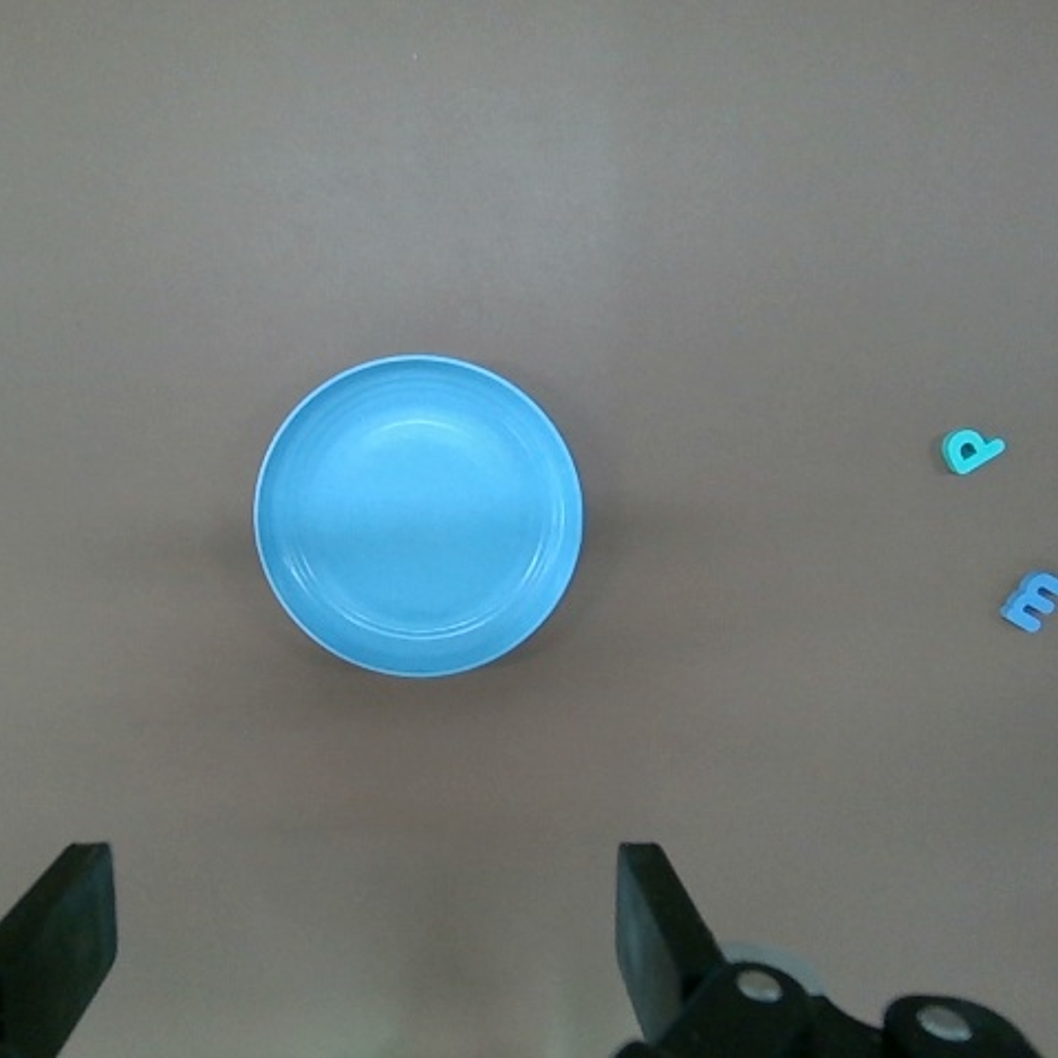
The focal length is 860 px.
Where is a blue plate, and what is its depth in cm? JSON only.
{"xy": [417, 508], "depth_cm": 52.7}
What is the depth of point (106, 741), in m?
0.57
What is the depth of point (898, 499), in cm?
52.6
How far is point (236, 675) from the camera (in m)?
0.56
